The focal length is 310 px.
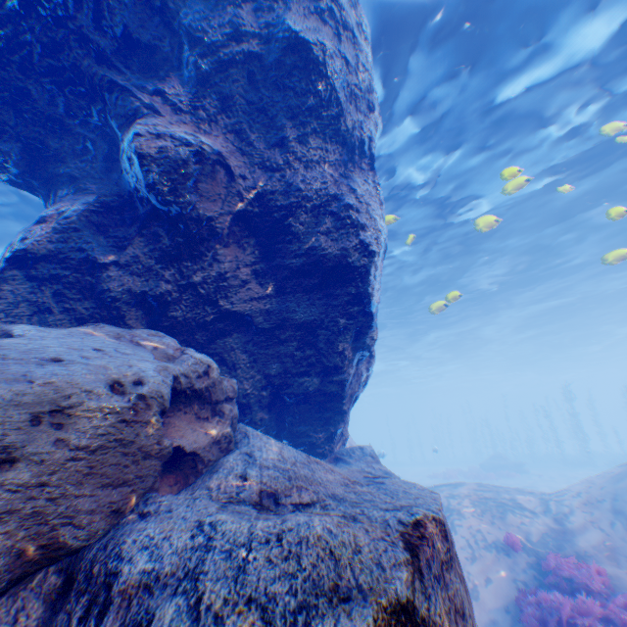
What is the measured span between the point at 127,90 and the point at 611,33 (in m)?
11.3

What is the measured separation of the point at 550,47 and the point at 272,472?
11.6m

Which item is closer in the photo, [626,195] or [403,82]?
[403,82]

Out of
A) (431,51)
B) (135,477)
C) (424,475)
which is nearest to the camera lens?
(135,477)

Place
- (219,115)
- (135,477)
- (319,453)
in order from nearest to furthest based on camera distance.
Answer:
(135,477) → (219,115) → (319,453)

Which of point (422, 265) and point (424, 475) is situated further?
point (424, 475)

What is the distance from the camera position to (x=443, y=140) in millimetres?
10289

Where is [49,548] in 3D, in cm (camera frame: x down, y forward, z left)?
(155, 207, 175)

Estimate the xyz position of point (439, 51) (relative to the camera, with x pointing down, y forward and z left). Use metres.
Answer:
(-6.59, 7.89, -3.17)

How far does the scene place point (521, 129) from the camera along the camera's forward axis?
33.3 ft

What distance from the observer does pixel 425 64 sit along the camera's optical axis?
8.13 meters

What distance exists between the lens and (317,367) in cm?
590

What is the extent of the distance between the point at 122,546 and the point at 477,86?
39.0ft

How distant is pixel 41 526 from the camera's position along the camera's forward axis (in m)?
2.06

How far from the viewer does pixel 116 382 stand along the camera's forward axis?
113 inches

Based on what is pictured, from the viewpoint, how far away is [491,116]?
31.6ft

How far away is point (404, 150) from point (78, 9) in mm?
9020

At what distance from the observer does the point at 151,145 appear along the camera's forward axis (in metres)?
3.96

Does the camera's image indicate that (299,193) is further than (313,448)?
No

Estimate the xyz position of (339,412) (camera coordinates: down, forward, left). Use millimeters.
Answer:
(2057, 6484, -537)

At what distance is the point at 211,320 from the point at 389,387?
58.1 metres

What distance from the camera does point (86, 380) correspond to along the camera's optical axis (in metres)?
2.63

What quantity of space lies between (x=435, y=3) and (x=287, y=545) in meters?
10.2
